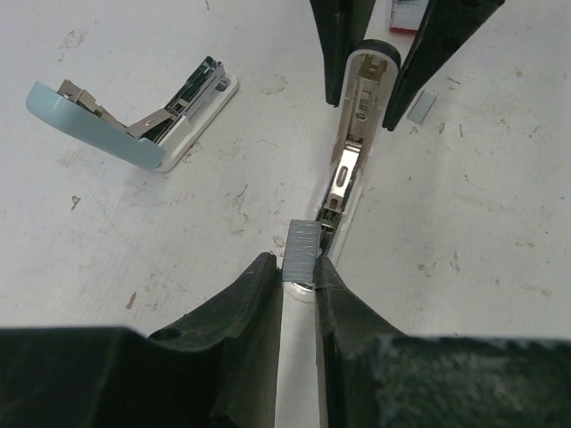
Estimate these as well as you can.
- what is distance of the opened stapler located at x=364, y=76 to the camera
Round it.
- 19 centimeters from the camera.
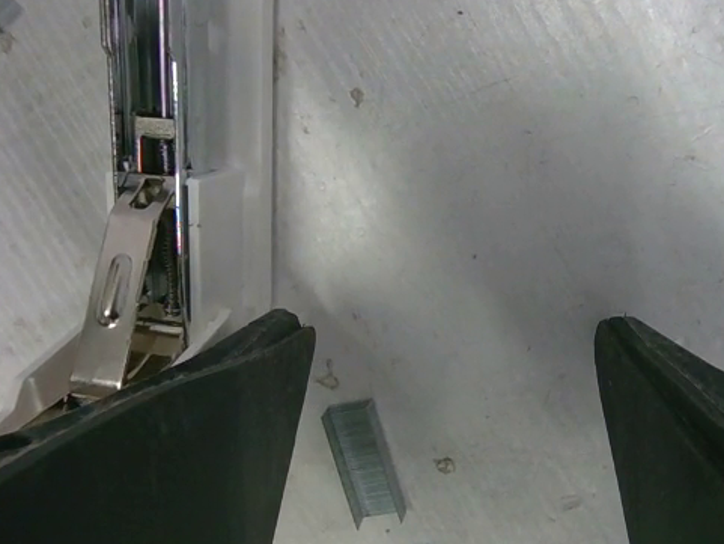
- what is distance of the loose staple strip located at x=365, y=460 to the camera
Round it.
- 18 centimeters from the camera.
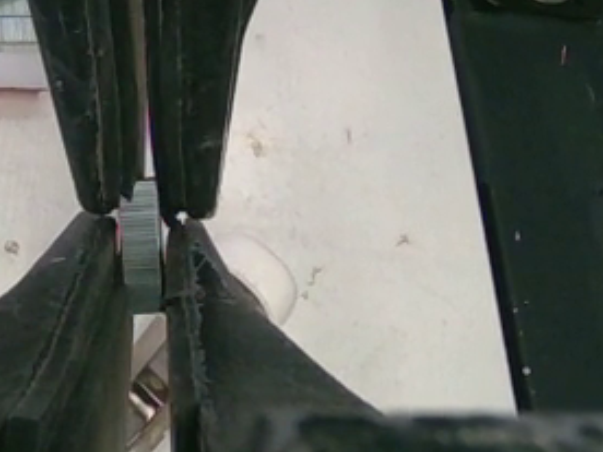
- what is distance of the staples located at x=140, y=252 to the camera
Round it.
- 13 centimeters from the camera.
